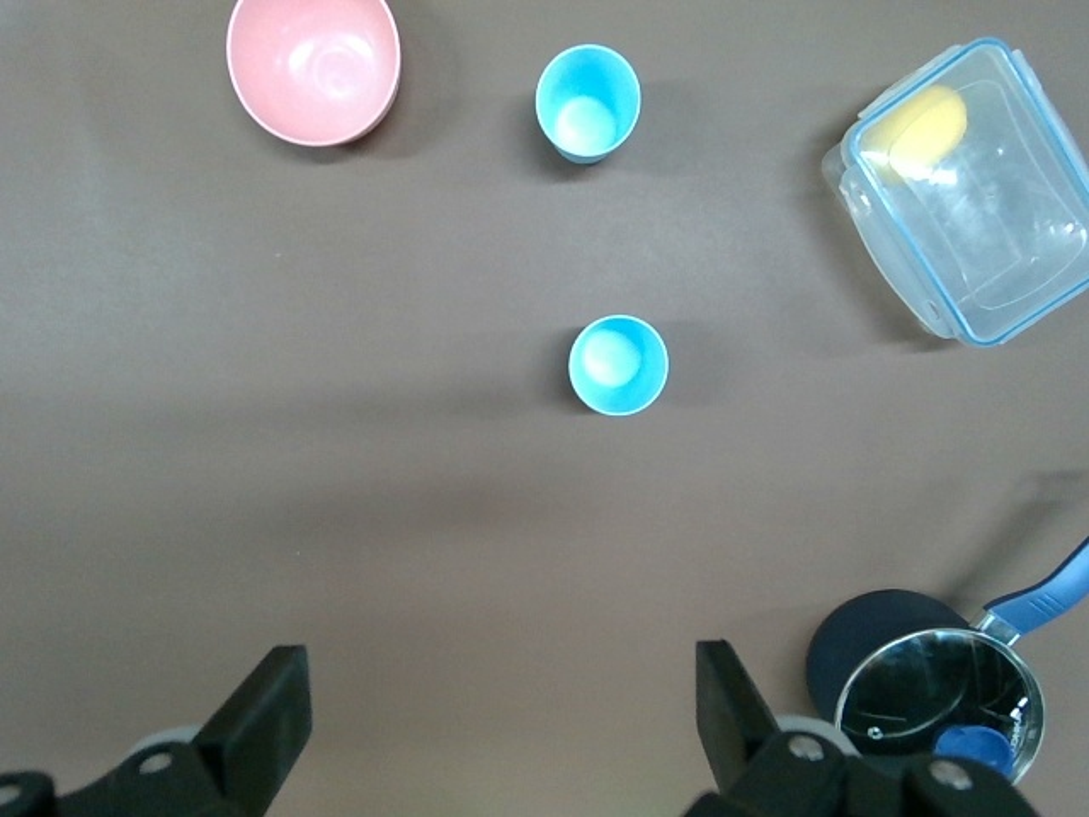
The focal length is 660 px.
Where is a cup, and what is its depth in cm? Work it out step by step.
Location: (587, 89)
Edges: (554, 57), (621, 143)
Size in the image = √((621 - 554)² + (143 - 57)²) = 109 px
Physical size ≈ 8.5 cm
Depth = focal length · physical size / size in the image = 660 · 8.5 / 109 = 51.5 cm
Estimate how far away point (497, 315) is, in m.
0.594
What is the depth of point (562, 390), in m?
0.605
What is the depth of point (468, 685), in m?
0.655
